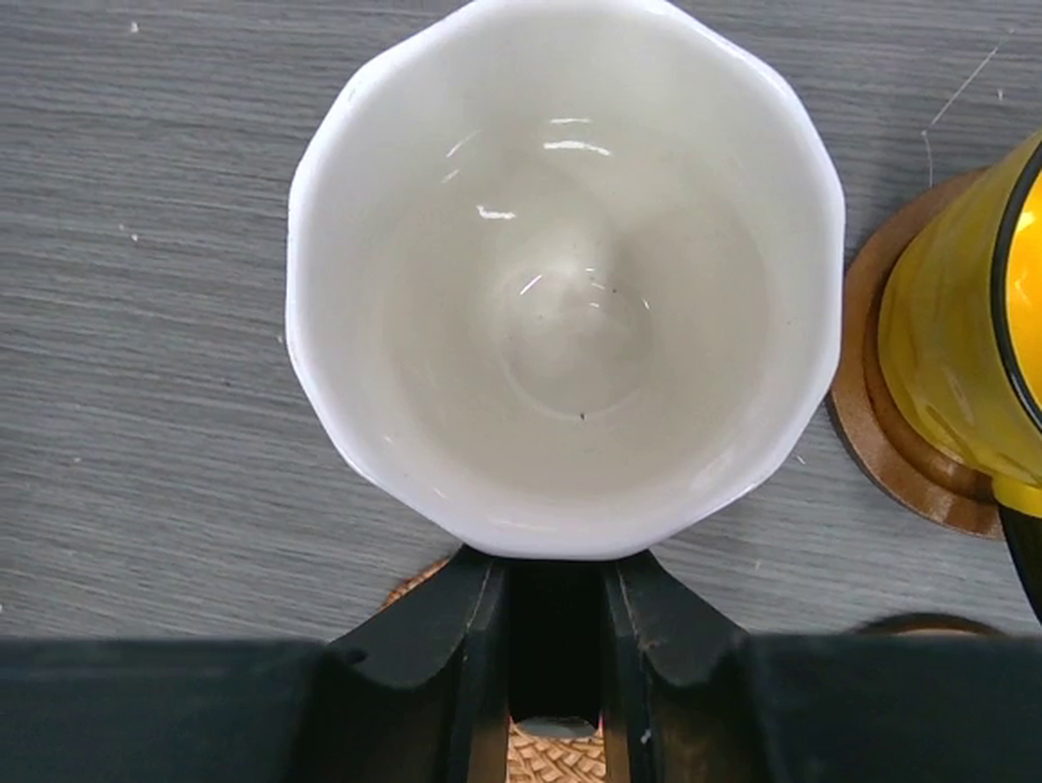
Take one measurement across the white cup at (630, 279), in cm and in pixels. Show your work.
True size: about 8.0 cm
Edges: (287, 279), (840, 279)
Apparent size = 840 - 287 = 553 px
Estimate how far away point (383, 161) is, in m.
0.109
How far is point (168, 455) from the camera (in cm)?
25.0
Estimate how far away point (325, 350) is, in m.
0.105
